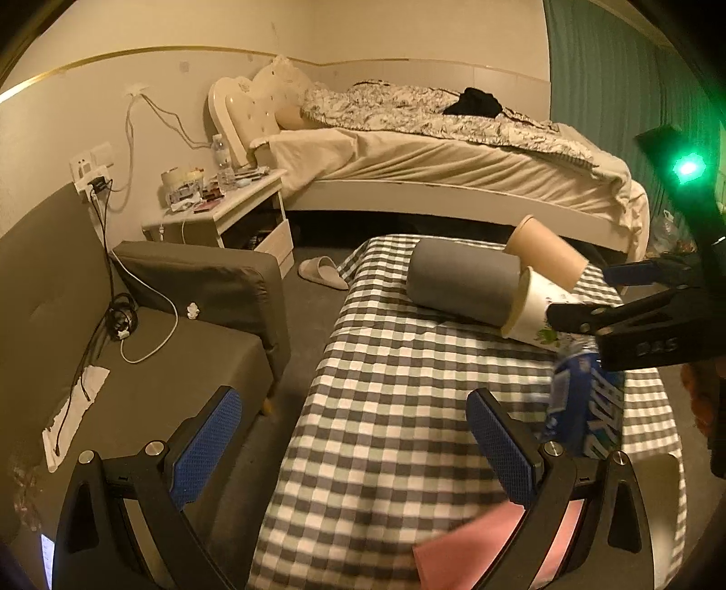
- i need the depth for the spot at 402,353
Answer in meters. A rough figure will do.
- About 0.24 m from the camera.
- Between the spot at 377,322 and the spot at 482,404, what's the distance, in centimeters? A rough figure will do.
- About 17 cm.
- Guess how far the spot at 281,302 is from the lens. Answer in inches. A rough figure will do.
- Looks like 23 in.
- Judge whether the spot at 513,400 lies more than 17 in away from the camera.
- no
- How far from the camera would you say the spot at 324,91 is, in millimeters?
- I'd say 1133 mm.
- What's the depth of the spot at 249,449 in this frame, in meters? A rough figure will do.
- Roughly 0.65 m.
